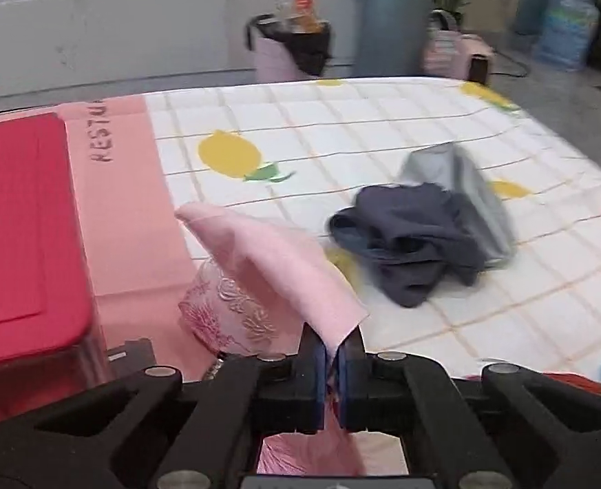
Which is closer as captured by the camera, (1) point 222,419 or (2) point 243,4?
(1) point 222,419

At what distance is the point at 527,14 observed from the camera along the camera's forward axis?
2.212m

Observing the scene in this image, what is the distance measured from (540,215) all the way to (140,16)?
139.9 cm

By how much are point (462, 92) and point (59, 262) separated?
53.9cm

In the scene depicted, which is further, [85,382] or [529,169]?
[529,169]

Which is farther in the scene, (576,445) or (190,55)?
(190,55)

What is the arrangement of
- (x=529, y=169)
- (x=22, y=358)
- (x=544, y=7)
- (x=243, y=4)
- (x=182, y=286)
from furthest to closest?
(x=544, y=7) → (x=243, y=4) → (x=529, y=169) → (x=182, y=286) → (x=22, y=358)

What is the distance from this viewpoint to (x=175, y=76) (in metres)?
1.545

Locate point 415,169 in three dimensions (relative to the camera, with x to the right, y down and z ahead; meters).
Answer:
(0.076, -0.050, 0.335)

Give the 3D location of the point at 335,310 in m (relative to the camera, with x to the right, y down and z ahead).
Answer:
(0.009, 0.017, 0.132)

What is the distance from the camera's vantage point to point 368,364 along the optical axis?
0.358ft

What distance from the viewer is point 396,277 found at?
0.278 m

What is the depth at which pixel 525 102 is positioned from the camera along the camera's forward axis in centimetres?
171.8

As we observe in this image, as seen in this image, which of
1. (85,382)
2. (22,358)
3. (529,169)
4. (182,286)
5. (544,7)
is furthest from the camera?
(544,7)

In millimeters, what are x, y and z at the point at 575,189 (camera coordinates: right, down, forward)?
(233, -45, 392)

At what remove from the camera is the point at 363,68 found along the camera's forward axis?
168.0 cm

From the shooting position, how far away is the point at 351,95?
49.4 centimetres

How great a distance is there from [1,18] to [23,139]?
1.458 metres

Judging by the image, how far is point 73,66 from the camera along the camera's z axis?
4.600ft

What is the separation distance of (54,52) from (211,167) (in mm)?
1301

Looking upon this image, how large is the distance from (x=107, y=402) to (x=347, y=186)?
302mm

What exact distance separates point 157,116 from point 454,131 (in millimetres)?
273

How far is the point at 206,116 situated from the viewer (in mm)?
424
